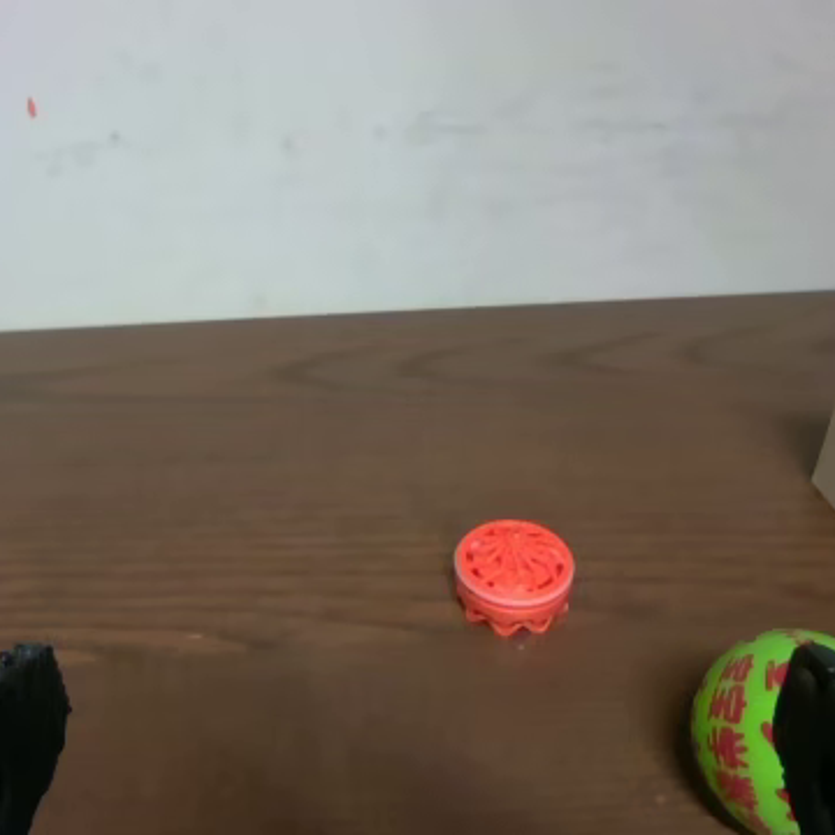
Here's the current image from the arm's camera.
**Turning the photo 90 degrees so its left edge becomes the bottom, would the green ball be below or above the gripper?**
above

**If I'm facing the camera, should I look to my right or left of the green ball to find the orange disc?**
right

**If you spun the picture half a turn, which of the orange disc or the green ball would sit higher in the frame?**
the green ball

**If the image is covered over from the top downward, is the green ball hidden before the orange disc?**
no

